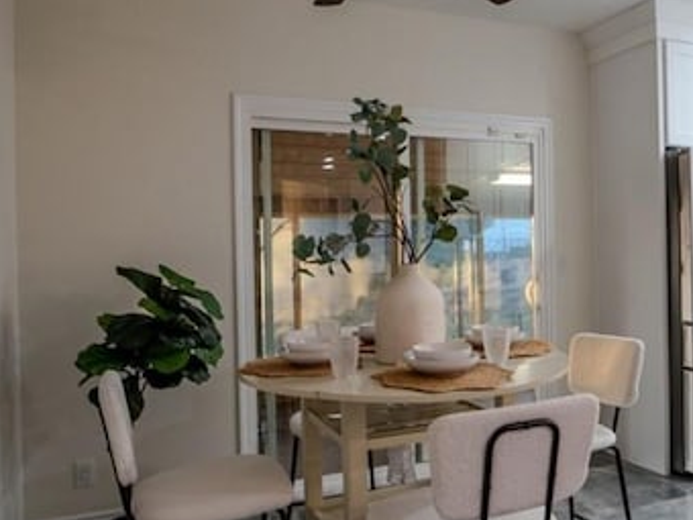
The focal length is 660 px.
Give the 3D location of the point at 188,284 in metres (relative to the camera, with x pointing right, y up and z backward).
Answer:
(-0.63, -0.10, -2.88)

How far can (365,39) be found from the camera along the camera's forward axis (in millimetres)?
3715

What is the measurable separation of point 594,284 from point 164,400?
2.62 metres

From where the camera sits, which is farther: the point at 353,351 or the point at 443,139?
the point at 443,139

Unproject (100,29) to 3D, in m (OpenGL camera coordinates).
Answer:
(-1.13, 1.10, -3.38)

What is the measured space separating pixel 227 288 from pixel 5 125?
1175 millimetres

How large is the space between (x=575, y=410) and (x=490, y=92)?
2.80 m

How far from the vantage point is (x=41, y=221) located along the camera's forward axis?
3.31 metres

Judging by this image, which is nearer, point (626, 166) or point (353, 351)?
point (353, 351)

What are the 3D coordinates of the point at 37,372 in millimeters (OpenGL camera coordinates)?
(-1367, -509, -3311)

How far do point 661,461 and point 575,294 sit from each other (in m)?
1.13

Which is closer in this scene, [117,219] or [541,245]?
[117,219]

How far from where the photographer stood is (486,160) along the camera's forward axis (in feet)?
13.1

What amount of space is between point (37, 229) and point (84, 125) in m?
0.53

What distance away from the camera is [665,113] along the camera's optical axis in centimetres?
351

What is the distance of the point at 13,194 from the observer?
3.22 m

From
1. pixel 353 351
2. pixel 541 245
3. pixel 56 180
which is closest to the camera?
pixel 353 351

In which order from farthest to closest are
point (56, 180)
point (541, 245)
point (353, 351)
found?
point (541, 245)
point (56, 180)
point (353, 351)

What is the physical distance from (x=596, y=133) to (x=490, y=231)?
979mm

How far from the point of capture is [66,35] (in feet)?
11.0

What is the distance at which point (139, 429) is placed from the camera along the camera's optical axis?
3.45 meters

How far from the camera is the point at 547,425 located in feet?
4.93

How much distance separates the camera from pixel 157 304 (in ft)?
9.38
